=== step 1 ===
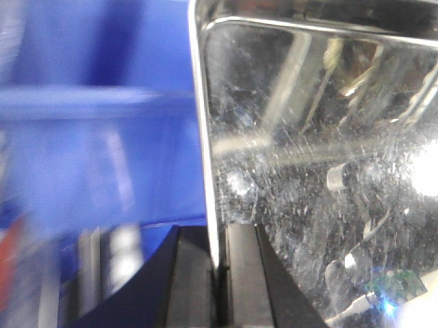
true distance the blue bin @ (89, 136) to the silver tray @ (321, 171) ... 19 centimetres
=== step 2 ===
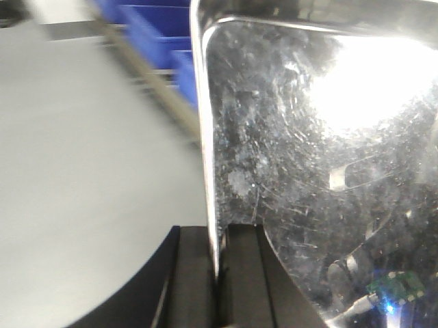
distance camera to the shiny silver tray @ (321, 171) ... 17 centimetres
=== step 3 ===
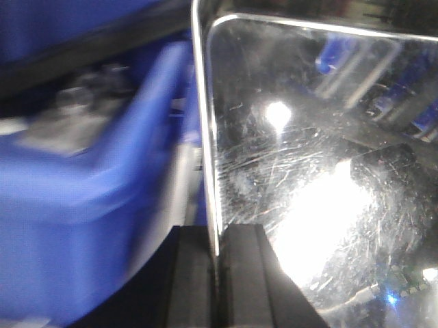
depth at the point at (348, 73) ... 21 centimetres
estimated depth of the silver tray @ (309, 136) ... 18 centimetres
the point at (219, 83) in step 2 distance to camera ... 16 centimetres
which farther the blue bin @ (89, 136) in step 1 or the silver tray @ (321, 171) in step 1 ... the blue bin
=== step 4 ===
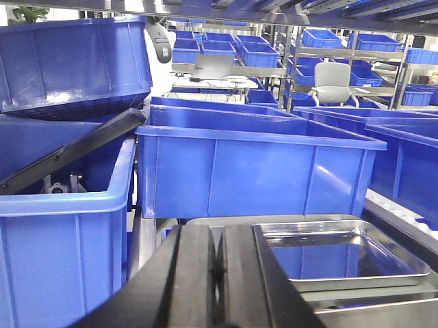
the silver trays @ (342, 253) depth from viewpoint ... 60 centimetres
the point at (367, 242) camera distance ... 63 centimetres
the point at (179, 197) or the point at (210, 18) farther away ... the point at (210, 18)
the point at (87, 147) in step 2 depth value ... 164 centimetres
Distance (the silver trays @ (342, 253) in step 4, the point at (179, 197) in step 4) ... 31 centimetres
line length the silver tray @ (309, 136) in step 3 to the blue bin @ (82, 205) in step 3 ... 13 centimetres
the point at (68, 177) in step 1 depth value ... 29 centimetres
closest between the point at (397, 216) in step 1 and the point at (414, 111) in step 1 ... the point at (397, 216) in step 1
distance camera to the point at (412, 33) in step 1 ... 24 centimetres
